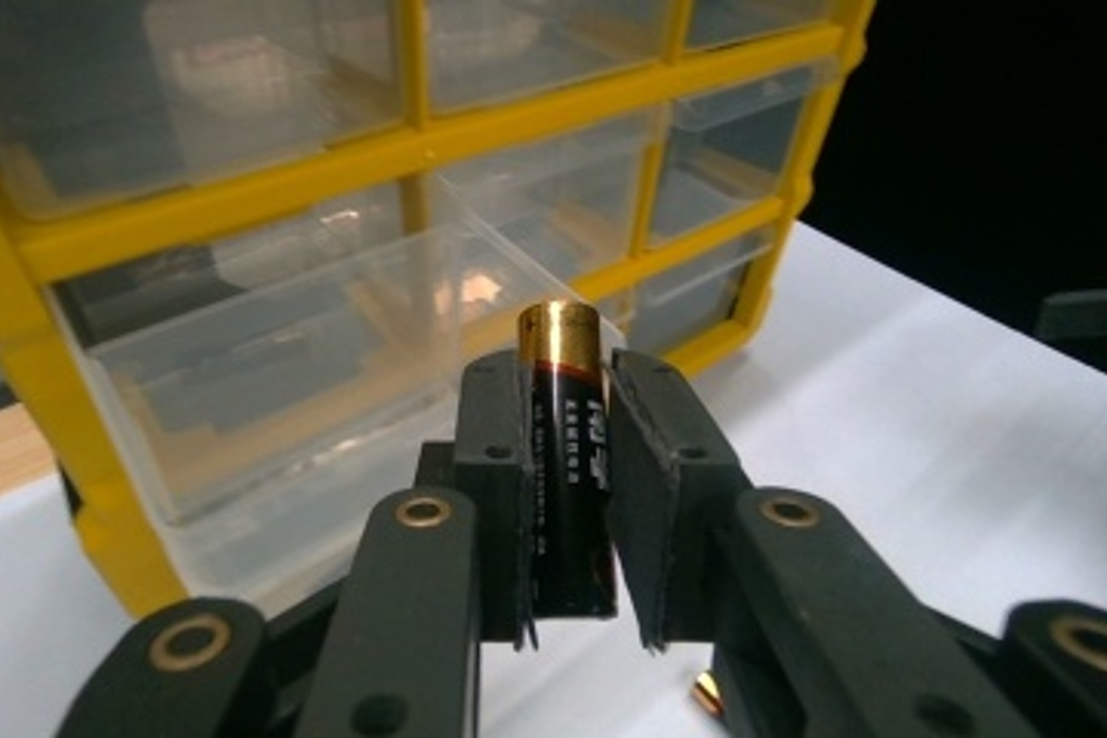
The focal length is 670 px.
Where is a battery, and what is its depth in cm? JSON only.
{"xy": [573, 579], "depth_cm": 8.6}
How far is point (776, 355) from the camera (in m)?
0.472
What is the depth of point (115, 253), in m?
0.177
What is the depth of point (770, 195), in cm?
38.7
